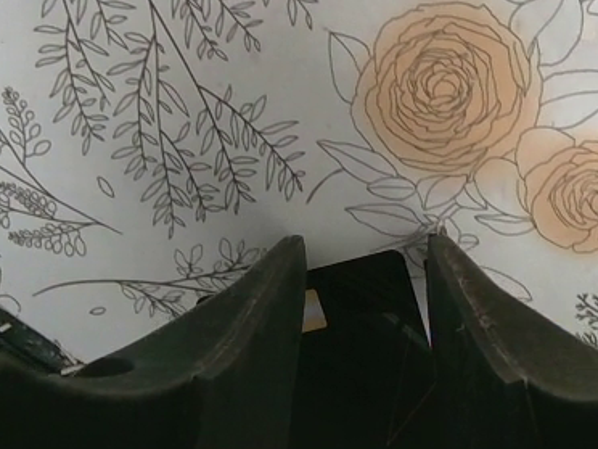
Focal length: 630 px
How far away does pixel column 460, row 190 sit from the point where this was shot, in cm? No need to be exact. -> 14 centimeters or so.
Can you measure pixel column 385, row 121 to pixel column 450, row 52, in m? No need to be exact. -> Around 0.02 meters.
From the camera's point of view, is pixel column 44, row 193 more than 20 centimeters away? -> no
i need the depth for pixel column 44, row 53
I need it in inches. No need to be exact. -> Roughly 6 inches.
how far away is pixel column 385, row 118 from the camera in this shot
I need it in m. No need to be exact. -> The camera is 0.14 meters from pixel column 385, row 118.
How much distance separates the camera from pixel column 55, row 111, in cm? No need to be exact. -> About 15 centimeters.
